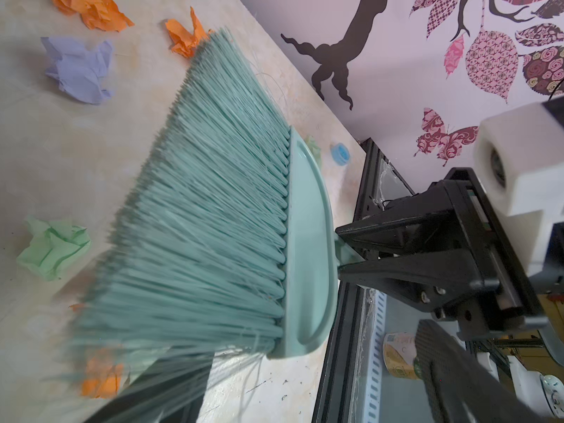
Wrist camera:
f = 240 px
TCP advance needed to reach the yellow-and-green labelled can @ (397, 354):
182 millimetres
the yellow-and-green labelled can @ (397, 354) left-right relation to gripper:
Right
